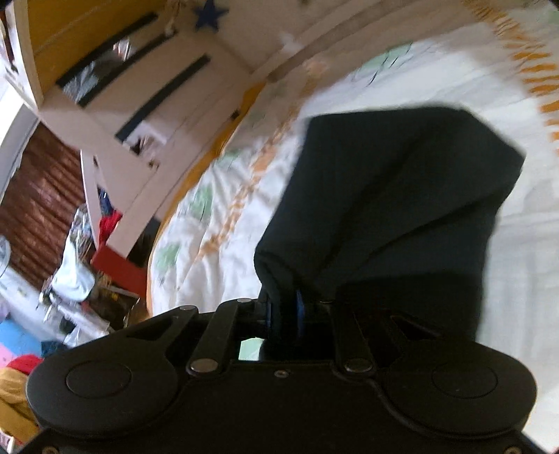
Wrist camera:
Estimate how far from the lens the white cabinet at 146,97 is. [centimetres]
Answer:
Its depth is about 101.3 cm.
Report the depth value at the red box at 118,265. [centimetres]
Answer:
Its depth is about 93.8 cm.
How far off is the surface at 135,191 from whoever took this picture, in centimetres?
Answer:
99.9 cm.
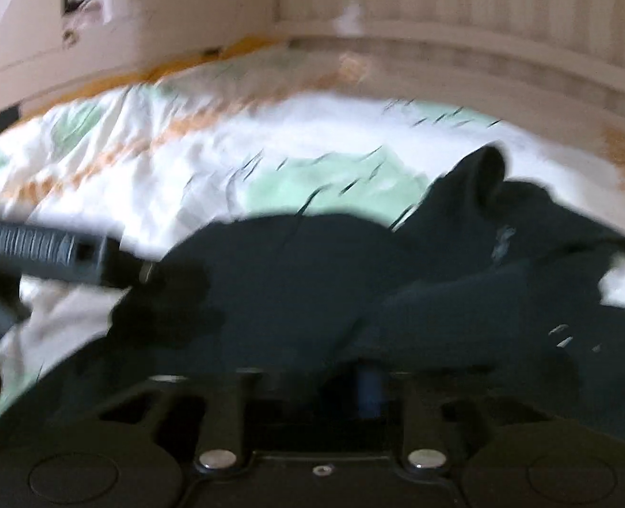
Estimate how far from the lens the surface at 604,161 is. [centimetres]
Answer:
Its depth is about 51.5 cm.
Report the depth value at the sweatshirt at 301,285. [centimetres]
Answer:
Its depth is about 23.7 cm.
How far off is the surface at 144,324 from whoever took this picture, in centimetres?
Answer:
20.7 cm.
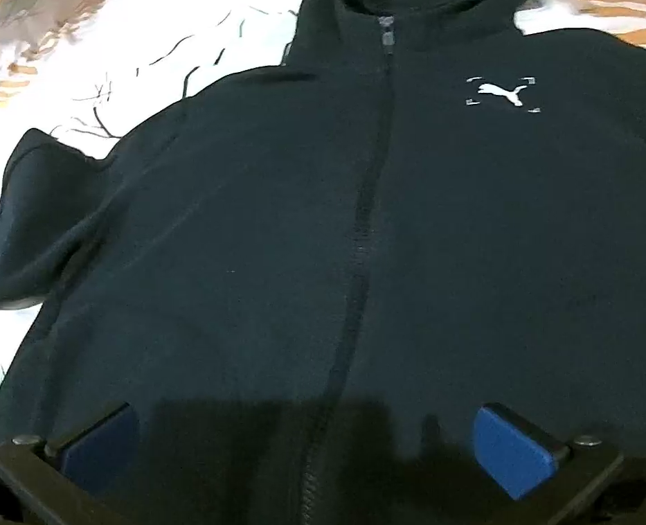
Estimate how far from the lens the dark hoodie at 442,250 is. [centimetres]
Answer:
Its depth is about 23.7 cm.
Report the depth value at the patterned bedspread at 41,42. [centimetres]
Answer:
Its depth is about 74.4 cm.
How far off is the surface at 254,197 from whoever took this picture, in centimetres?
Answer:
29.6 cm.
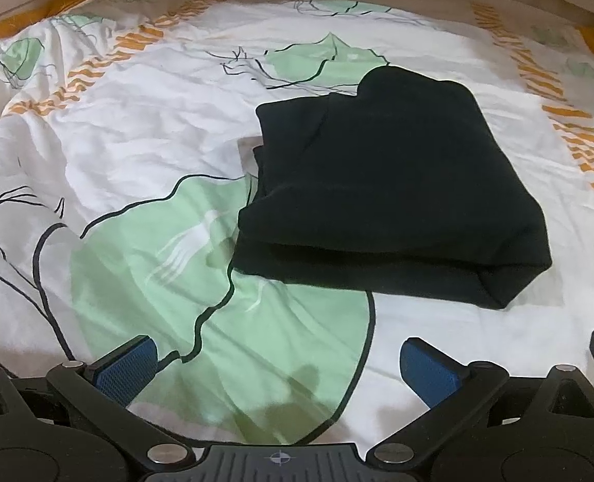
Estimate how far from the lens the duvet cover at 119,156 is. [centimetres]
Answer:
Its depth is about 36.1 cm.
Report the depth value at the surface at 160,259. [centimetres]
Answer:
Its depth is about 26.4 cm.
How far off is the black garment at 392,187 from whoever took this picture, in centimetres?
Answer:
23.2 cm.
